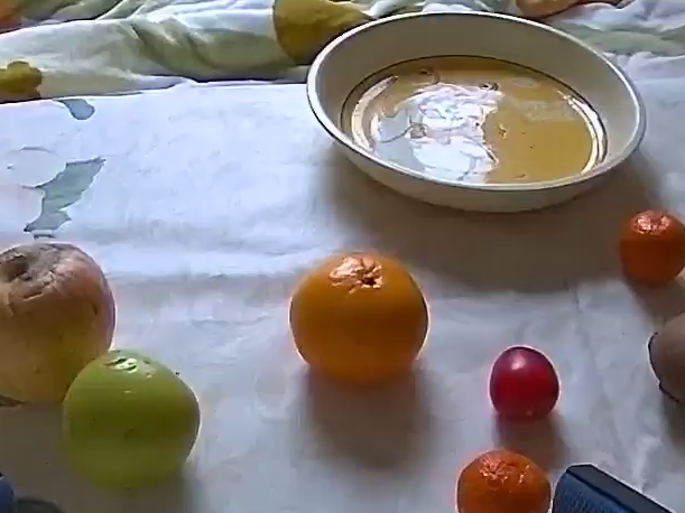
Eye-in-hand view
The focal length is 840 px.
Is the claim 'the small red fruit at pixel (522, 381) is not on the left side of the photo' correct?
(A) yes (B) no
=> A
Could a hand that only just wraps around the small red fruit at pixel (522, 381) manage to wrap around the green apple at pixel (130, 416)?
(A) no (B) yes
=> A
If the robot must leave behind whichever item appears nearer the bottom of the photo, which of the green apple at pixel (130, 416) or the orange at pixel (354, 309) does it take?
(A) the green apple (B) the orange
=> B
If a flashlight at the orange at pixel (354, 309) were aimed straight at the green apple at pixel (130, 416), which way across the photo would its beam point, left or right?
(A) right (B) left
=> B
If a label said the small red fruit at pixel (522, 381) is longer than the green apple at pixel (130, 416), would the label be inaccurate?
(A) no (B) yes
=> B
